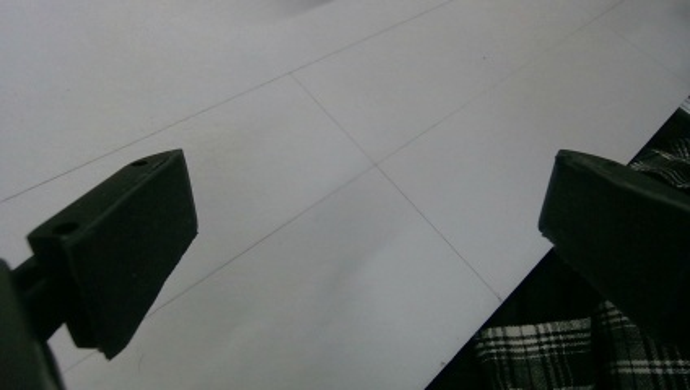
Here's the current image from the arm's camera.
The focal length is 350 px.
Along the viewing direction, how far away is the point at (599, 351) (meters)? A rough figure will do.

Around 0.21 meters

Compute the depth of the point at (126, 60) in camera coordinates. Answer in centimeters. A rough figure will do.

Around 23 centimeters

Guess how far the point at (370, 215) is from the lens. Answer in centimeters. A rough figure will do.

Around 21 centimeters

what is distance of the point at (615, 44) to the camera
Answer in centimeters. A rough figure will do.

Around 33 centimeters

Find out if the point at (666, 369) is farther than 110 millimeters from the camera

Yes

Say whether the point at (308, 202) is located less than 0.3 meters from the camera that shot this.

Yes

